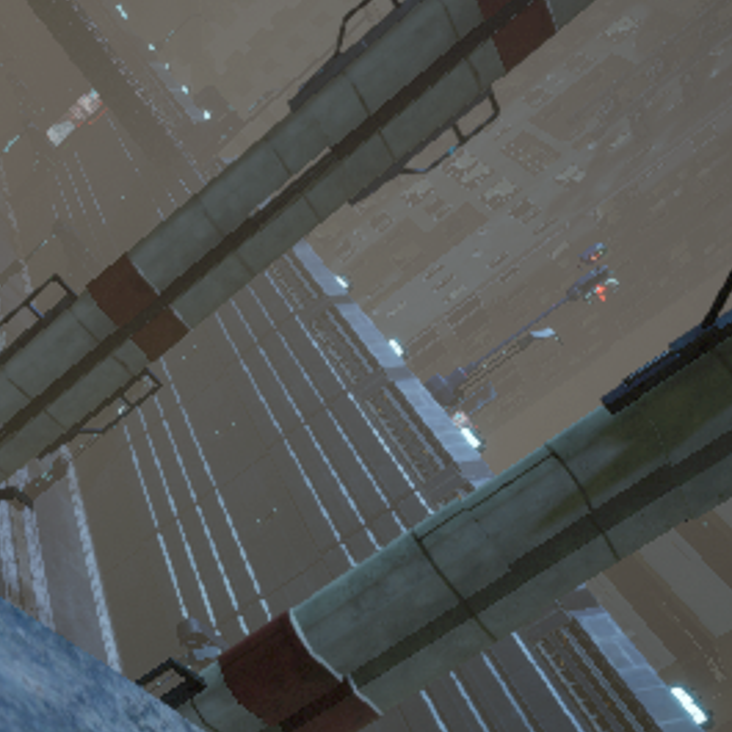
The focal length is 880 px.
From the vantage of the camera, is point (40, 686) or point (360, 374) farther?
point (360, 374)

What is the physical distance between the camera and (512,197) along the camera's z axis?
198 ft

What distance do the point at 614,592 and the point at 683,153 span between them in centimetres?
2994

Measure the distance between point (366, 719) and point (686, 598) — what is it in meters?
26.3

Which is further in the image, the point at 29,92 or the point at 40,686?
the point at 29,92

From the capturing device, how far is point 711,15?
5803 centimetres

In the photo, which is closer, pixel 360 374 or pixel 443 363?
pixel 360 374

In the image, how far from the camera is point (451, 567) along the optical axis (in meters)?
10.3

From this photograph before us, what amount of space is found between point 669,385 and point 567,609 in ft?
49.8

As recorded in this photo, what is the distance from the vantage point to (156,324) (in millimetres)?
19269

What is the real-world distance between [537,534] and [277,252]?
10789 millimetres

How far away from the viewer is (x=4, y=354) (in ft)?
60.7

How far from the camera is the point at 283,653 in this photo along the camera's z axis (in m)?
10.2

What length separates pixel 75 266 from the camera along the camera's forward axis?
48.5 meters

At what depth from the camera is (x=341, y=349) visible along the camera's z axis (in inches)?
1392

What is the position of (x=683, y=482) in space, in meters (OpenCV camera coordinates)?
(3.54, 1.44, 11.00)

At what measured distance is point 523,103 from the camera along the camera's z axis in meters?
66.1

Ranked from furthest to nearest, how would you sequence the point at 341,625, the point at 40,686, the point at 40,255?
the point at 40,255 > the point at 341,625 > the point at 40,686

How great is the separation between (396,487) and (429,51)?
1365 cm

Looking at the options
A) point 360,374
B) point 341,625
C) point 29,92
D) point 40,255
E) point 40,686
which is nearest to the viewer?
point 40,686

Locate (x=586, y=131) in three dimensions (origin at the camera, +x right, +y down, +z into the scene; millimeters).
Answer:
(12814, -13568, 63336)

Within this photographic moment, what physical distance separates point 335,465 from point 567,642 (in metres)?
10.4

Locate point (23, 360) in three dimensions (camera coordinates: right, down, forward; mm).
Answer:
(-7354, -165, 18498)
